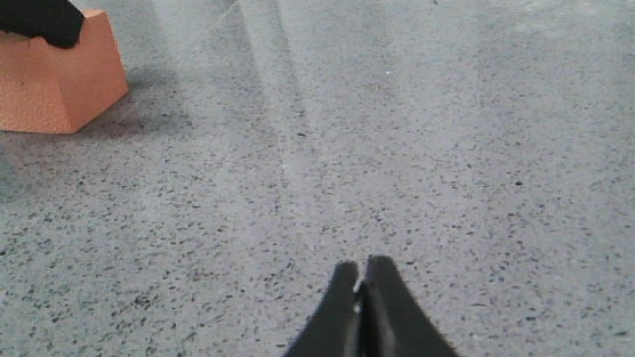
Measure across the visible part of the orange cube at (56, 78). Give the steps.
Real span: about 5.6 cm
Edges: (47, 42), (70, 133)
Apparent span = sqrt((70 - 47)^2 + (133 - 42)^2) = 94 px
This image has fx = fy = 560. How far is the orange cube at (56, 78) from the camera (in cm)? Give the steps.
Distance = focal length * real span / apparent span = 560 * 5.6 / 94 = 33.4 cm
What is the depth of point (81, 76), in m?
0.353
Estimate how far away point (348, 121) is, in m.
0.332
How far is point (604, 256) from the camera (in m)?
0.217
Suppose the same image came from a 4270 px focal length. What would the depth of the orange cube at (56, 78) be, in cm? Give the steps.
Distance = focal length * real span / apparent span = 4270 * 5.6 / 94 = 254.4 cm
